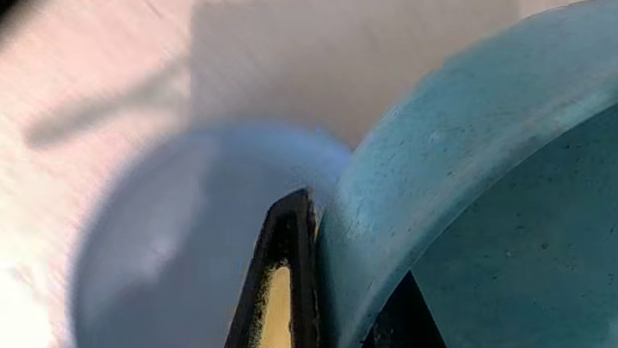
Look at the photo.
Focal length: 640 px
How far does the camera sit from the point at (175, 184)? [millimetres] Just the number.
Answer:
344
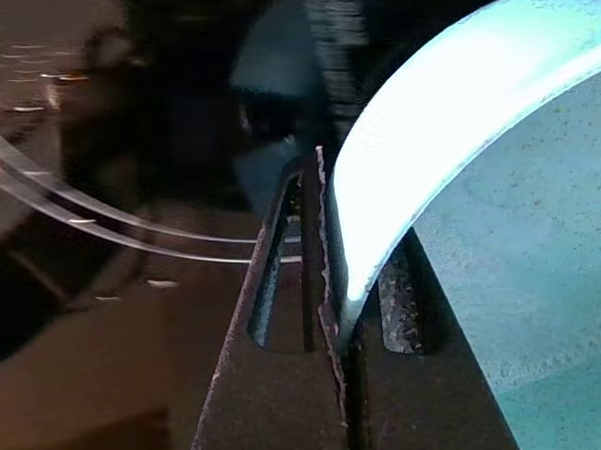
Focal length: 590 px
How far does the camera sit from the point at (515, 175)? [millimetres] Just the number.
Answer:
160
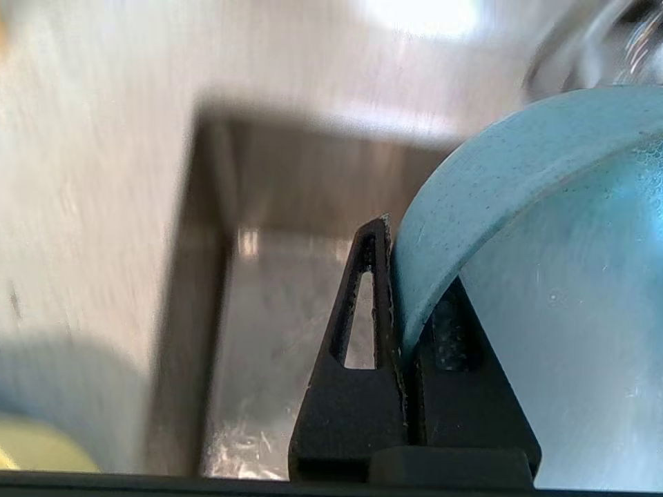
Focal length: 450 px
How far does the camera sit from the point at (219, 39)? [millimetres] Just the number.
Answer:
284
